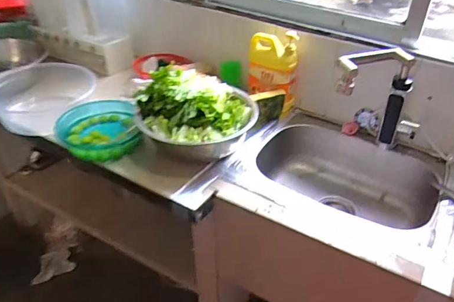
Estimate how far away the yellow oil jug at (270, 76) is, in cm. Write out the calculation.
Endpoints: (286, 31), (282, 116)
Actual size: about 26.2 cm
Size in the image = sqrt((286 - 282)^2 + (116 - 31)^2) = 85 px
Focal length: about 370 px
Depth = focal length * actual size / size in the image = 370 * 26.2 / 85 = 114.0 cm
